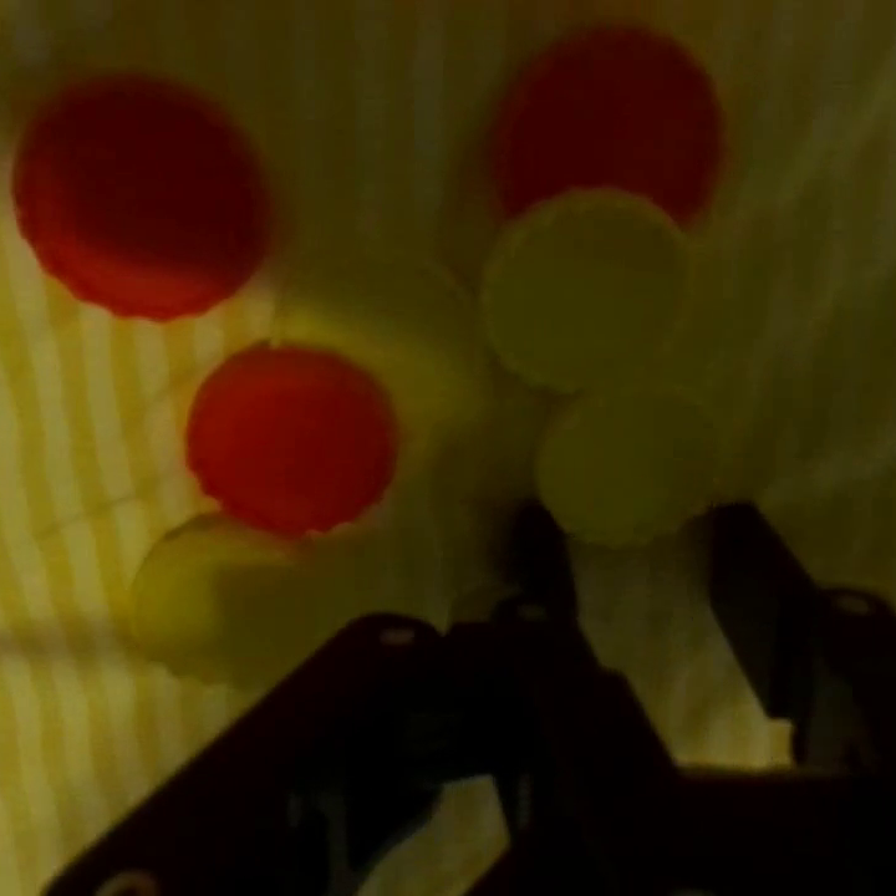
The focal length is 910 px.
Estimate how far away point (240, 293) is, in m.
0.13
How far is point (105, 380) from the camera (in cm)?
13.0
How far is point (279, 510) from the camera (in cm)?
13.7
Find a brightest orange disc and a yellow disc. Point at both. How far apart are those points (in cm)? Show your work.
Brightest orange disc: at (293, 438), depth ≈ 13.3 cm
Yellow disc: at (625, 462), depth ≈ 14.2 cm
Offset across the image ≈ 5.0 cm
Depth offset = 14.2 - 13.3 = 0.9 cm
Distance = sqrt(offset across the image^2 + depth offset^2) = sqrt(5.0^2 + 0.9^2) = 5.1 cm
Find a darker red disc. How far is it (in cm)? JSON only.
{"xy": [140, 197], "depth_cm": 11.7}
